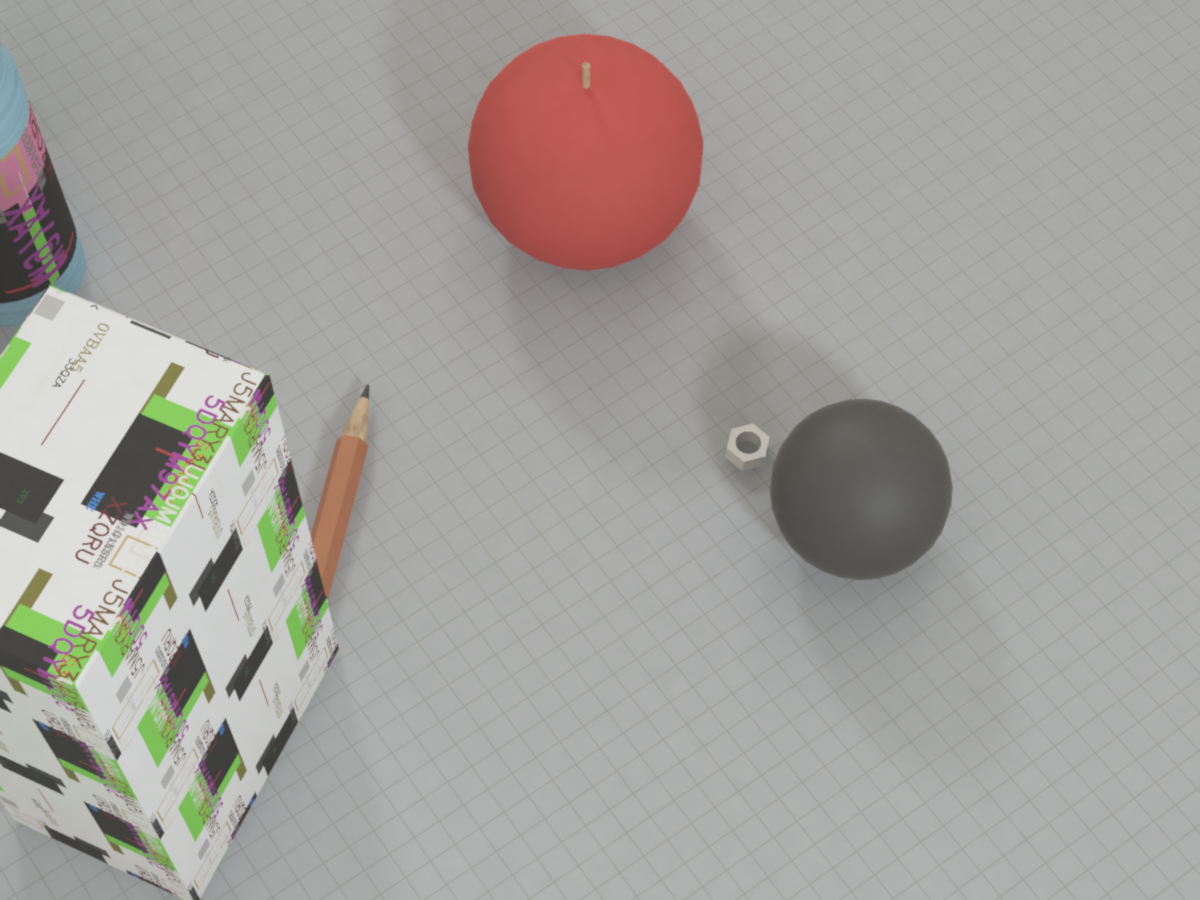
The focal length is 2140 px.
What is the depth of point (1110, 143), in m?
0.770
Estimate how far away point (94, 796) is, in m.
0.570
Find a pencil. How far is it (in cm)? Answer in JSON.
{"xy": [340, 492], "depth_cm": 68.9}
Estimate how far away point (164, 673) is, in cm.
53.4
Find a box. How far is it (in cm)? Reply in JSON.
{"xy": [146, 591], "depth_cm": 50.2}
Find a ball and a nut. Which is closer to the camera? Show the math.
Ball: at (861, 489), depth: about 64.2 cm
Nut: at (750, 436), depth: about 70.7 cm
Depths: 64.2 < 70.7
Answer: ball
